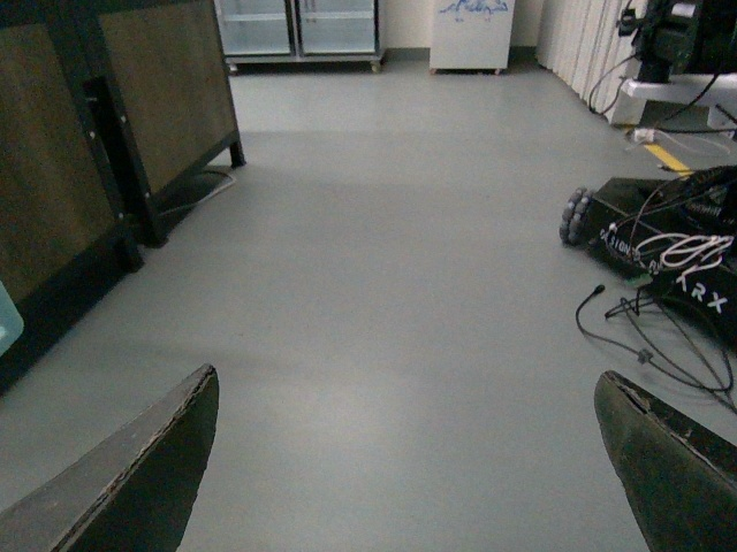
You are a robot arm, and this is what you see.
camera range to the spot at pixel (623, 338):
0.899 meters.
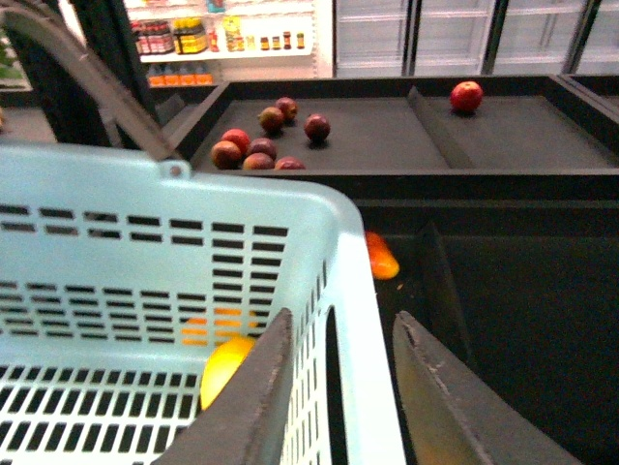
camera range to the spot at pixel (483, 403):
0.067 meters.
